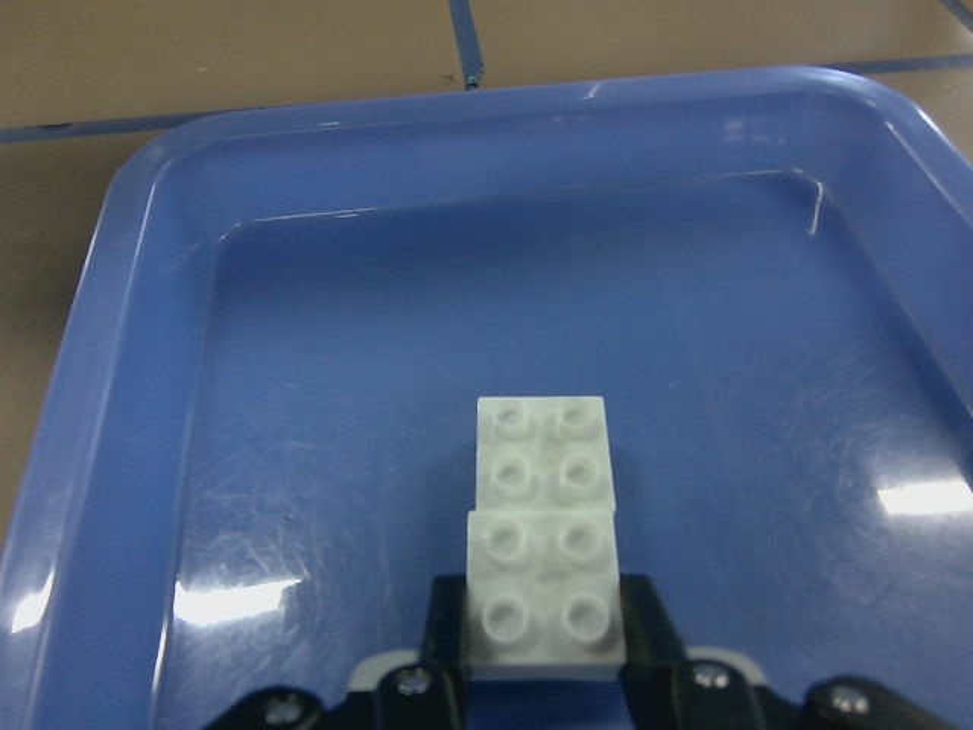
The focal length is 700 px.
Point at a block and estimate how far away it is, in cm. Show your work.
Location: (541, 447)
Edge pixels: (478, 453), (608, 453)
Apparent size = 608 - 478 = 130 px
Actual size ≈ 3.1 cm
Distance = focal length * actual size / apparent size = 700 * 3.1 / 130 = 16.7 cm
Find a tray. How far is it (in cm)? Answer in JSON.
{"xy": [727, 254], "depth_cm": 23.7}
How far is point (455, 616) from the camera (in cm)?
13.5
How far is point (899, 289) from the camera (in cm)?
22.4
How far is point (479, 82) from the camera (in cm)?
30.7
